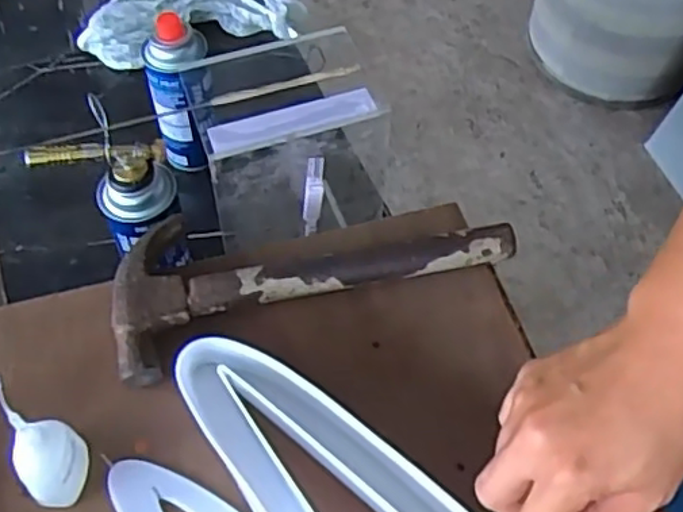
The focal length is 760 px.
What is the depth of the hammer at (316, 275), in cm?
56.5
